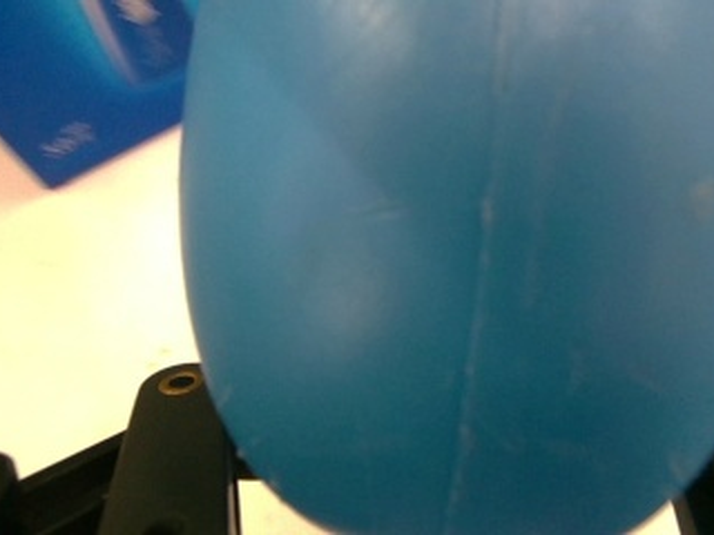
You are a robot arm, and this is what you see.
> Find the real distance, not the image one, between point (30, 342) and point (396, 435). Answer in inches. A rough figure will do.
About 13 inches.
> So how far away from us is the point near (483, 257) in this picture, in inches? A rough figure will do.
About 2 inches.
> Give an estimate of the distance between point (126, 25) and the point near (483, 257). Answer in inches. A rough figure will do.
About 14 inches.
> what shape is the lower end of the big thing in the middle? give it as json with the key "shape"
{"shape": "rounded"}
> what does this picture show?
a close-up of a smooth, rounded blue object with a seam line, held above a pale surface with black gripper parts at the bottom and part of a blue box in the top left corner.
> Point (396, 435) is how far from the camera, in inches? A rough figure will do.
About 2 inches.
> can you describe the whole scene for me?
a smooth blue object with a rounded end and a faint seam fills most of the view, with some scuffs on its surface. black gripper parts show at the bottom, one with a brass-coloured ring around a hole. behind it is a pale, brightly lit surface with part of a blurry blue box in the top left.
